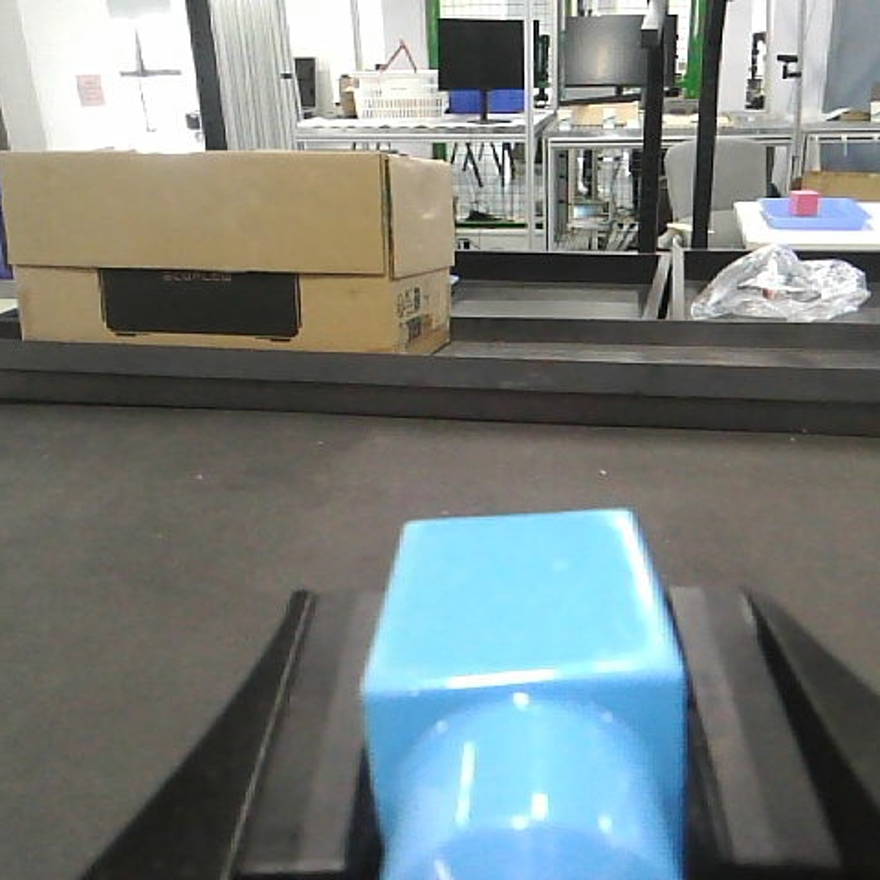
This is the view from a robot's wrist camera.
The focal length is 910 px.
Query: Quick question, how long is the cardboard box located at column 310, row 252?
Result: 0.504 m
